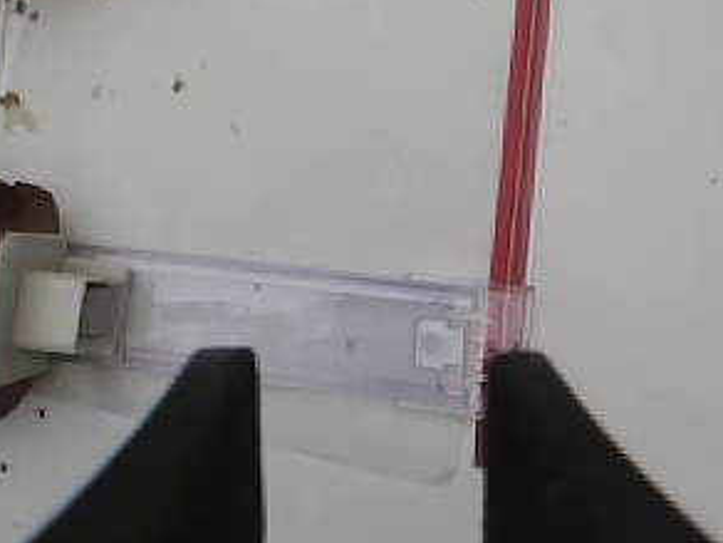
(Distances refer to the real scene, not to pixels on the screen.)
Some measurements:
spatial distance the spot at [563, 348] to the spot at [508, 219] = 0.040 metres
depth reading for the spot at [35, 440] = 0.358 metres
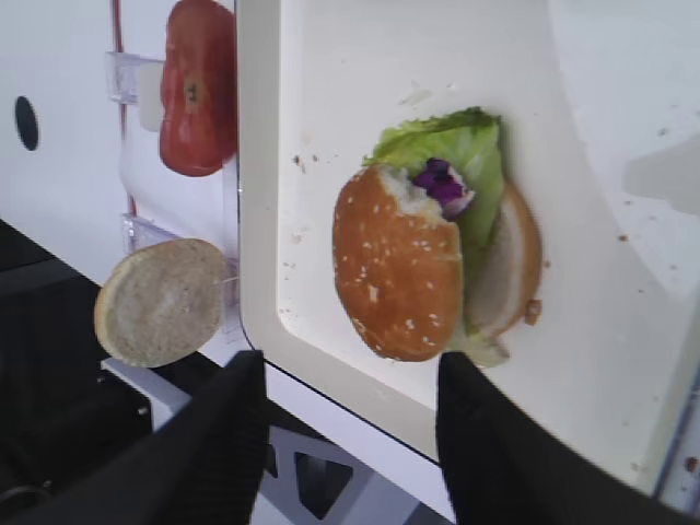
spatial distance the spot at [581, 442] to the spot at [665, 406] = 0.044 metres
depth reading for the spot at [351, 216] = 0.222 metres
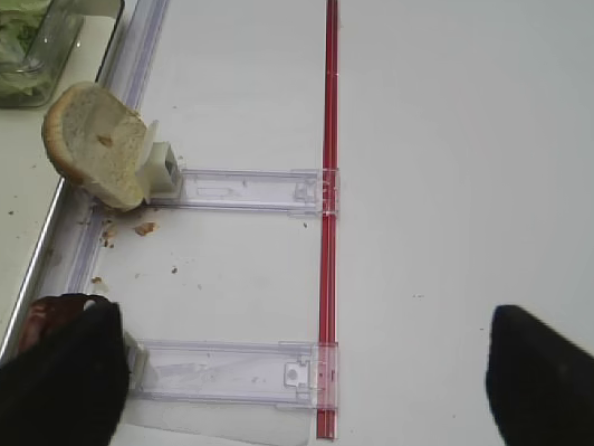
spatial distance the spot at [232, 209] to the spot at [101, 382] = 0.290 metres
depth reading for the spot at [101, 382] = 0.108 metres
